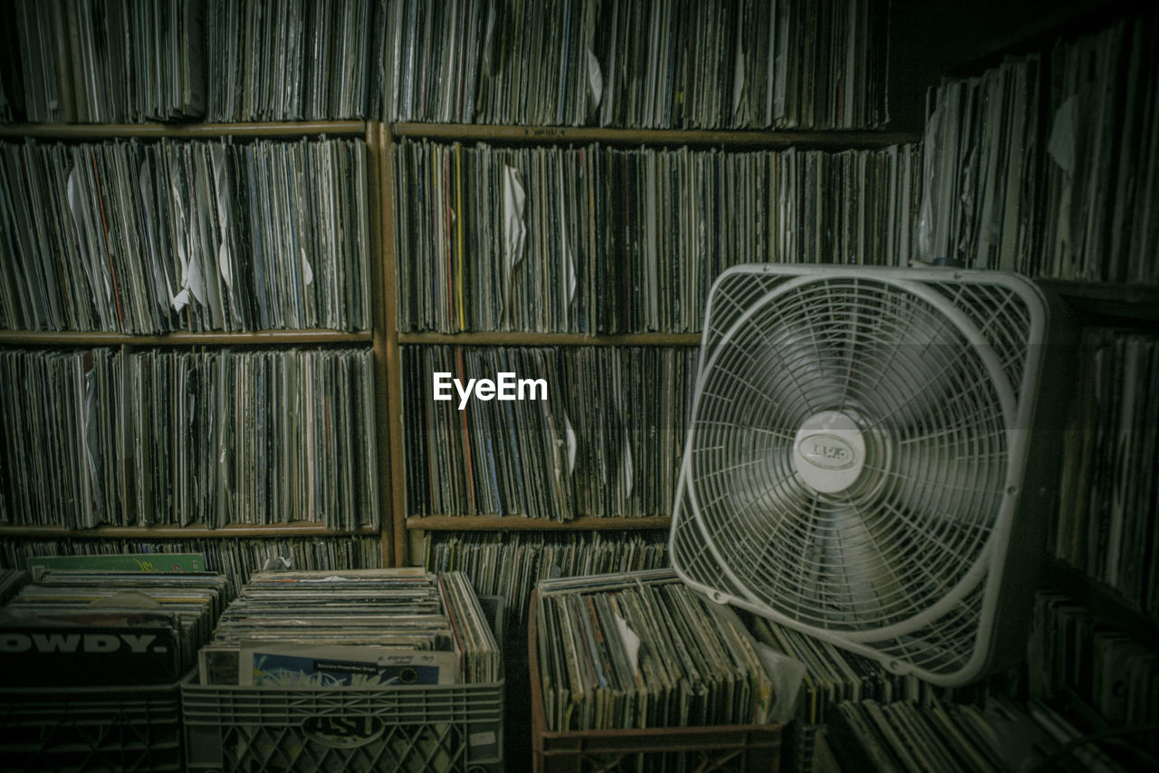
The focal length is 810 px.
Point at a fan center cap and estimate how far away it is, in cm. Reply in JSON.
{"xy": [828, 451], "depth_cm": 97.7}
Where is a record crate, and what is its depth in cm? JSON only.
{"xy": [348, 727], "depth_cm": 104.5}
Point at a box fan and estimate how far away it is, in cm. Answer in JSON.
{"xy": [873, 459], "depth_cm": 95.1}
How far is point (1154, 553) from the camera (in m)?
0.843
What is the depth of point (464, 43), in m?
1.224
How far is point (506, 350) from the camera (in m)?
1.298
